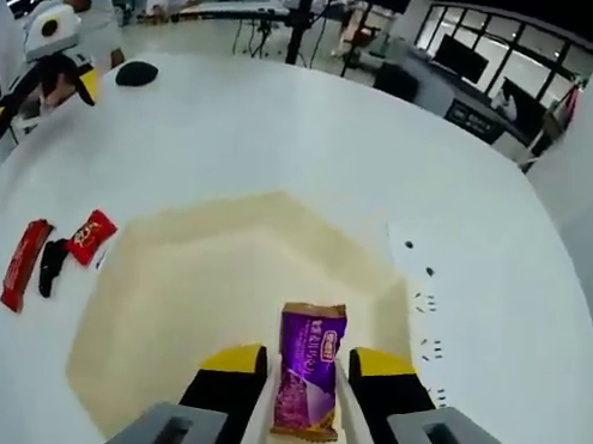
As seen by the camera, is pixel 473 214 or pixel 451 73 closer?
pixel 473 214

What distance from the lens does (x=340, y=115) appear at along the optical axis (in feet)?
1.249

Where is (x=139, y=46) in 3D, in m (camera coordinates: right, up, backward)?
(-2.456, 2.792, -2.672)

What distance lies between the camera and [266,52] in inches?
113.99

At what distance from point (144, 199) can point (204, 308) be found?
0.118 m

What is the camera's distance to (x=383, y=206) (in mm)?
257

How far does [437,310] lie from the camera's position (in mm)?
188

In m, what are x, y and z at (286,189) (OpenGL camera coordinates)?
(-0.009, 0.031, -0.240)

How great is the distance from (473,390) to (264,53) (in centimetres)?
369.8

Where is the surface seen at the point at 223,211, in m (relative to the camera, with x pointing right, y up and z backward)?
(-0.050, 0.008, -0.169)

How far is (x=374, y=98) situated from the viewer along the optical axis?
0.488 meters

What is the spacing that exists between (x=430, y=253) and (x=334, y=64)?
12.134 ft

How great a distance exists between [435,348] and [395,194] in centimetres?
17.6

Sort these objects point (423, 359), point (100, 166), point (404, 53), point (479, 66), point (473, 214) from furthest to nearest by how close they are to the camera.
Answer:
point (404, 53) > point (479, 66) > point (473, 214) > point (100, 166) > point (423, 359)

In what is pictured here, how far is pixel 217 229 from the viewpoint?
6.74 inches

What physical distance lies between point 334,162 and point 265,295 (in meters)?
0.184

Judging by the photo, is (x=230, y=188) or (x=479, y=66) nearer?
(x=230, y=188)

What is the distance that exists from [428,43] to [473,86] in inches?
102.59

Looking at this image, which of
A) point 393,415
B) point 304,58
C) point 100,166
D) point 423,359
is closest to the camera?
point 393,415

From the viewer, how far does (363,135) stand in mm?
352

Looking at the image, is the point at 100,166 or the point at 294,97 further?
the point at 294,97

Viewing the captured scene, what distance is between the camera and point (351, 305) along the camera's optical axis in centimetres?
16.9

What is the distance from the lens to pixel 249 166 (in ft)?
0.820
